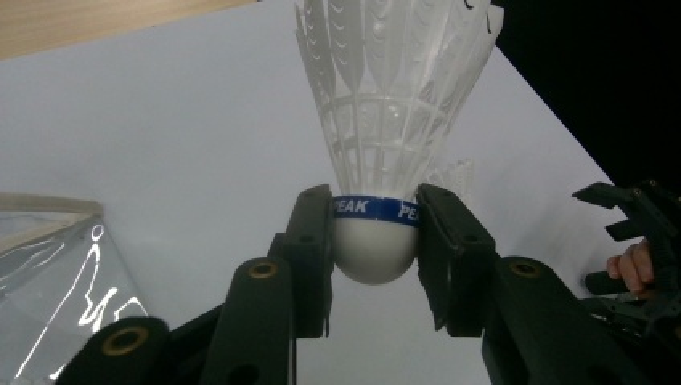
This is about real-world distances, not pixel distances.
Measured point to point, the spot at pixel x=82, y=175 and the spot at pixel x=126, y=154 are 33 millimeters apart.
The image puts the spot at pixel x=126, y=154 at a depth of 278 millimeters.
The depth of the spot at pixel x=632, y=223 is 306 millimeters.
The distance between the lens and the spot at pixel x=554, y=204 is 418 millimeters.
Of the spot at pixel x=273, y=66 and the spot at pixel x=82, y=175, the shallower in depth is the spot at pixel x=82, y=175.
